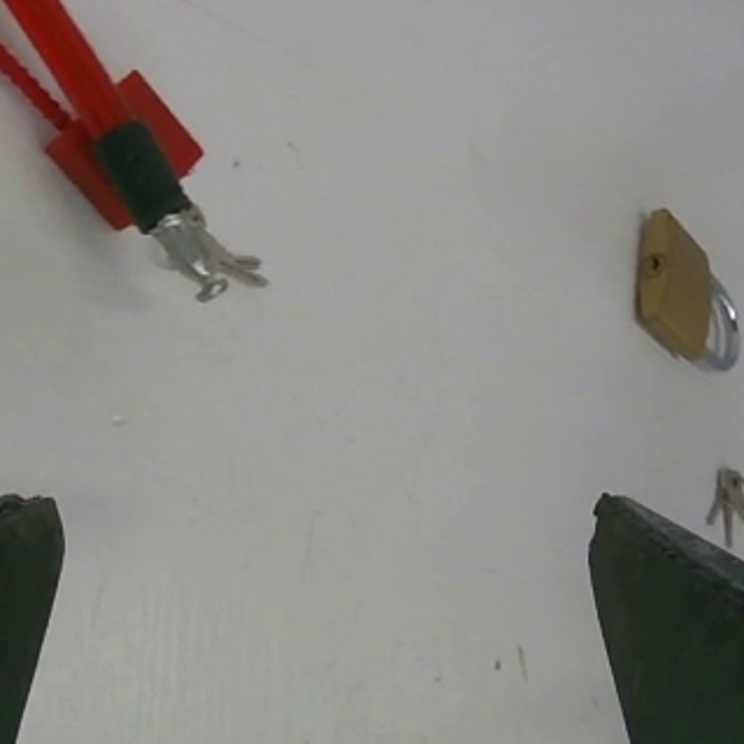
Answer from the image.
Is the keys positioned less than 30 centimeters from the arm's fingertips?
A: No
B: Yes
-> A: No
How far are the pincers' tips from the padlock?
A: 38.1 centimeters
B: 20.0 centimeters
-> A: 38.1 centimeters
